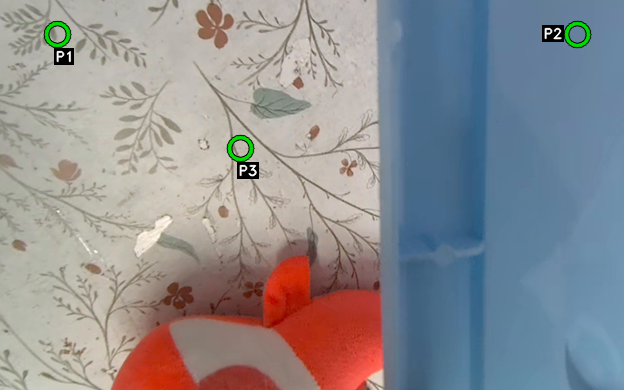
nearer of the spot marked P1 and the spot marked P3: the spot marked P1
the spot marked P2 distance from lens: 3.5 in
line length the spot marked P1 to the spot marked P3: 3.8 in
